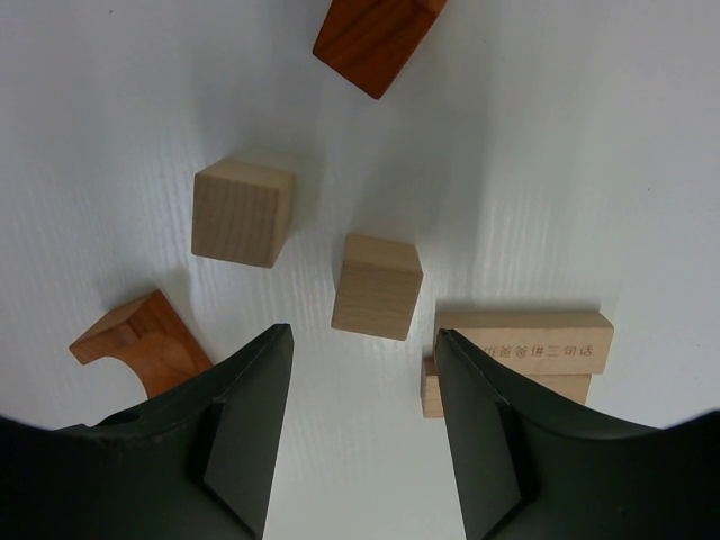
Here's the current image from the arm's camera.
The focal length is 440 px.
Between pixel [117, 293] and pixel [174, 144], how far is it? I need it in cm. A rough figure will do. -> 7 cm
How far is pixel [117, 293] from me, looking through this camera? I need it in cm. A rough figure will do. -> 20 cm
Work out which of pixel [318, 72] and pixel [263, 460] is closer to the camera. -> pixel [263, 460]
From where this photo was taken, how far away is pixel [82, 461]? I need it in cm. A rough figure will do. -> 4 cm
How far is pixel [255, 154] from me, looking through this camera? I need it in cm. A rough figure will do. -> 17 cm
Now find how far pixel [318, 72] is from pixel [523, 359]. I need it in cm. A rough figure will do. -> 14 cm
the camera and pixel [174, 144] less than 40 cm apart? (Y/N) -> Y
